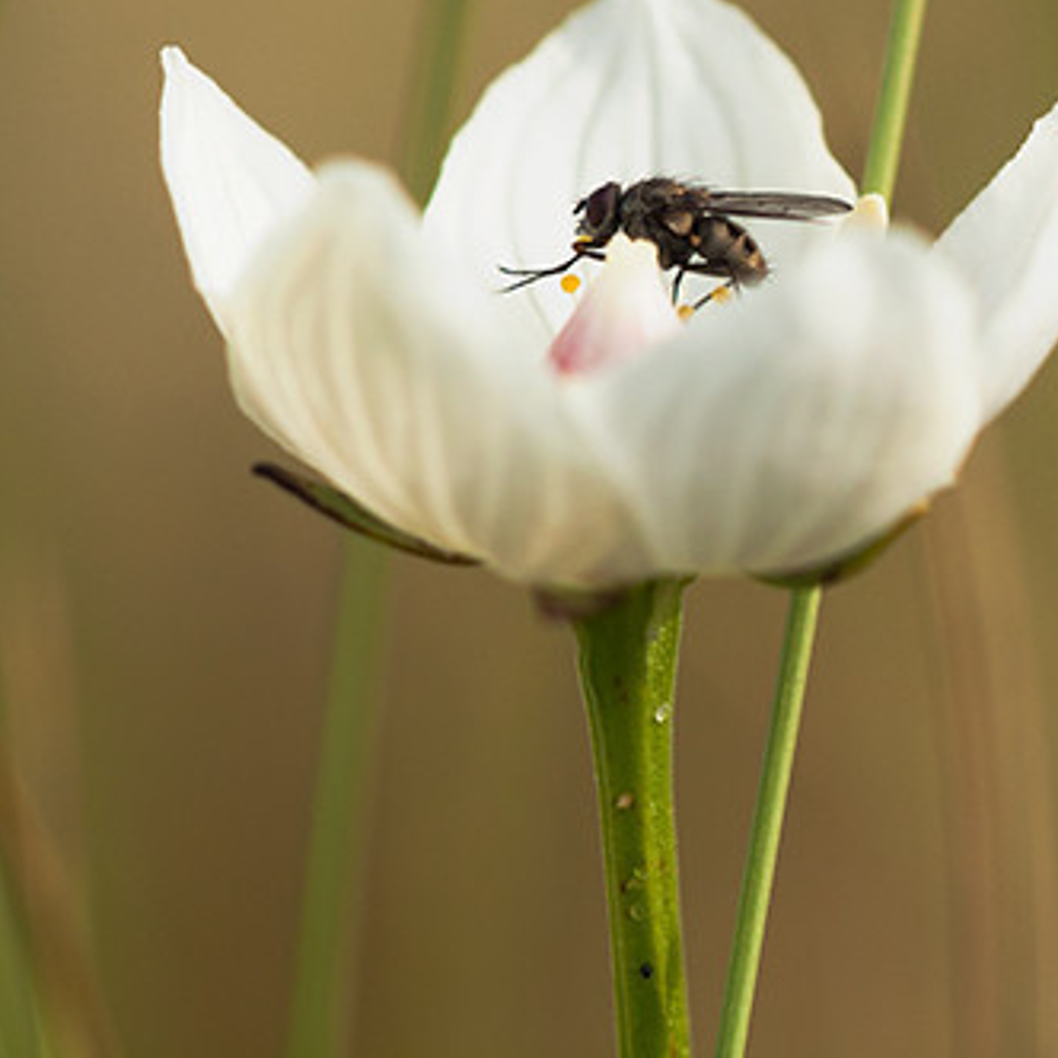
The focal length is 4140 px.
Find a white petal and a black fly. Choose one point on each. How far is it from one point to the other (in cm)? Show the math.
White petal: pixel (626, 125), depth ≈ 12.7 cm
Black fly: pixel (680, 227), depth ≈ 12.1 cm
Offset in the image plane ≈ 0.4 cm
Depth offset = 12.7 - 12.1 = 0.6 cm
Straight-line distance = √(offset in the image plane² + depth offset²) = √(0.4² + 0.6²) = 0.7 cm
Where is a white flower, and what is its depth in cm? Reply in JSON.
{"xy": [632, 374], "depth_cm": 9.7}
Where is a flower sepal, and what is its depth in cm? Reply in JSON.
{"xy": [355, 514], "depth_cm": 10.1}
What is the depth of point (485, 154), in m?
0.124
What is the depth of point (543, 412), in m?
0.097
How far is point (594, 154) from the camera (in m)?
0.127
